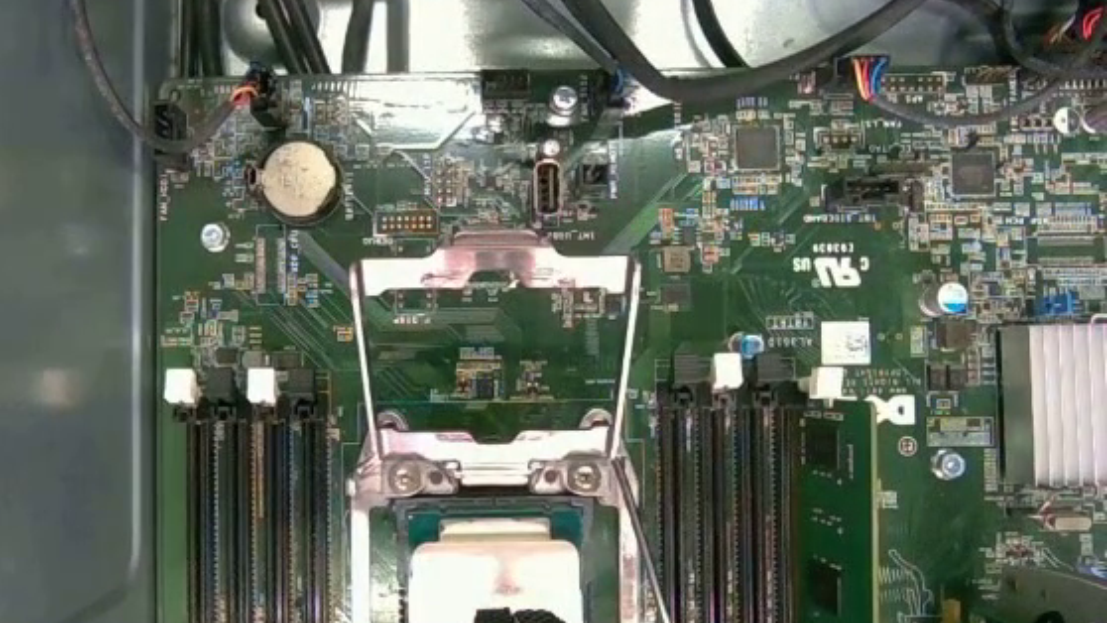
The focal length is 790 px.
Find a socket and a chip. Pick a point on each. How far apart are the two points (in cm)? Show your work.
Socket: at (425, 524), depth: about 20.3 cm
Chip: at (494, 578), depth: about 19.9 cm
Difference in the image plane: about 2.2 cm
Depth difference = 20.3 - 19.9 = 0.4 cm
Straight-line distance = sqrt(difference in the image plane^2 + depth difference^2) = sqrt(2.2^2 + 0.4^2) = 2.2 cm
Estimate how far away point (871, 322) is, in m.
0.209
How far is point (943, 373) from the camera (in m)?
0.207
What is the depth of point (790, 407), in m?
0.201
